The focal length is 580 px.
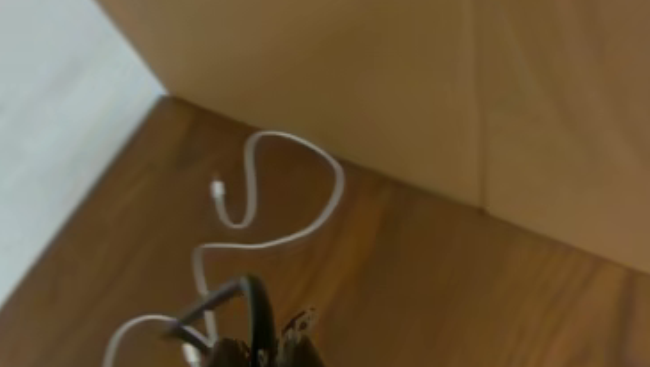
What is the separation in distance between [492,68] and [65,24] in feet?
1.410

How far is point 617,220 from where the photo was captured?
44.1cm

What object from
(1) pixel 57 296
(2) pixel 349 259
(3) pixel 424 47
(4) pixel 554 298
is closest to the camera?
(3) pixel 424 47

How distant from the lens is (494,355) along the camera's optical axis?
47.8 cm

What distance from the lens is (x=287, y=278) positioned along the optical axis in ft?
1.807

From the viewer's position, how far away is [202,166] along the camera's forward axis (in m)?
0.644

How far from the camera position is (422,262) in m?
0.531

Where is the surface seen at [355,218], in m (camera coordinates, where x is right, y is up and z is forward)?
(0.027, -0.034, 0.568)

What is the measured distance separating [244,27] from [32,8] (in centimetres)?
22.5

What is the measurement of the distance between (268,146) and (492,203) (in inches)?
9.67

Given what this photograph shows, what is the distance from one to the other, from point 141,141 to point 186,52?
160 mm

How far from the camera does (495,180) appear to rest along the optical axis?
48.1cm

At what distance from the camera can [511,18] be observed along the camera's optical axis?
0.317 meters

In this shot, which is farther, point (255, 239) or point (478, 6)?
point (255, 239)

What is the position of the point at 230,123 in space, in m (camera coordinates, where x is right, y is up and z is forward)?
(-0.111, 0.070, 0.667)

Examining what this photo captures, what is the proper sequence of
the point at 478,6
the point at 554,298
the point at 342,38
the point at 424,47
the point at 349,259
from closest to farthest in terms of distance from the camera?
the point at 478,6 → the point at 424,47 → the point at 342,38 → the point at 554,298 → the point at 349,259

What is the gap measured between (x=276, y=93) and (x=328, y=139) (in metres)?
0.073

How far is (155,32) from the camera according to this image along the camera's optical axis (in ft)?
1.874

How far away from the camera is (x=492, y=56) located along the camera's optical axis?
0.352 metres

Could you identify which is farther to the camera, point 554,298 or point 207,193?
point 207,193

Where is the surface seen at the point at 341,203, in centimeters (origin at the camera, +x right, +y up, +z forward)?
(1.4, -2.0, 58.0)

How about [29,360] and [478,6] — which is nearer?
[478,6]

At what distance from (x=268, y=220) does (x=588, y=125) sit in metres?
0.320
